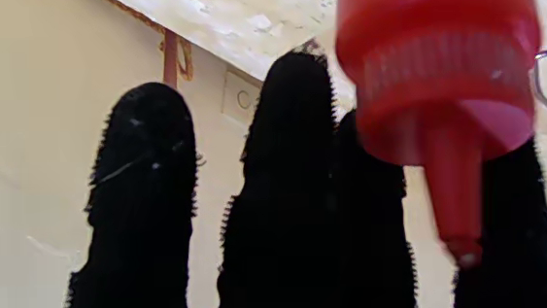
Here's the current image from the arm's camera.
**Report the depth value at the red squeeze bottle seen at 434,2.**
8.8 cm.

**Report the depth value at the point at 163,153.**
10.1 cm.

**Report the depth value at the point at 407,121.**
8.9 cm.

**Report the depth value at the point at 7,51.**
28.9 cm.

**Report the depth value at the point at 57,207.**
29.0 cm.

